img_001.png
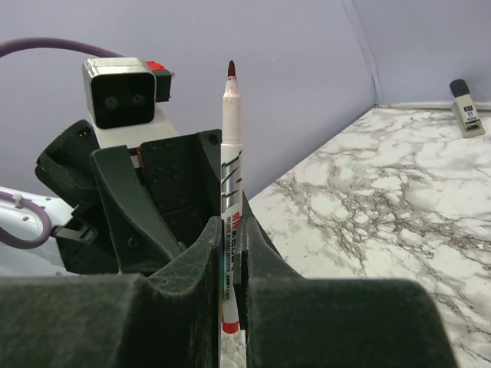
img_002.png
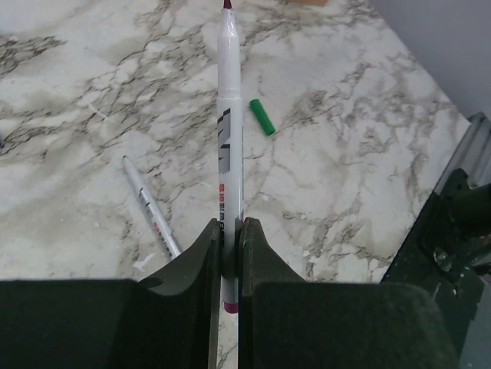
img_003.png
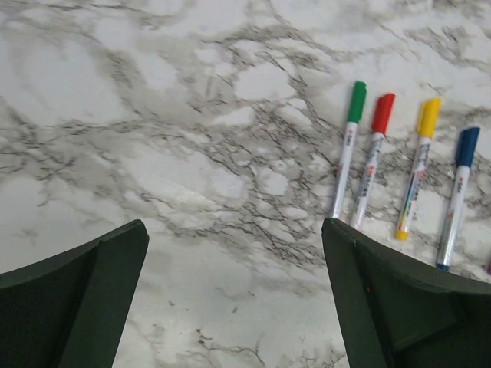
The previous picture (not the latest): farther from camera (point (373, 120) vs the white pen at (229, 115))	Point (373, 120)
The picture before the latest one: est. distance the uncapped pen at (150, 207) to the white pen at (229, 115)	0.156m
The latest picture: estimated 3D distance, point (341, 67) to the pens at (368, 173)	0.109m
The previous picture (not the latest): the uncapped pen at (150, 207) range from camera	0.241m
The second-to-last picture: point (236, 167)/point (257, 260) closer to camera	Point (257, 260)
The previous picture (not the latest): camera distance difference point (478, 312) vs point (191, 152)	0.093m
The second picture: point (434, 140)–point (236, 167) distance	0.492m
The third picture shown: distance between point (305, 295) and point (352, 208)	0.090m
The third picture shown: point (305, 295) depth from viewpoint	0.267m
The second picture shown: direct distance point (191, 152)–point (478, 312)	0.403m
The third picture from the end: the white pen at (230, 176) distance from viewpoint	0.138m
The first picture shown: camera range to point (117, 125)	0.206m
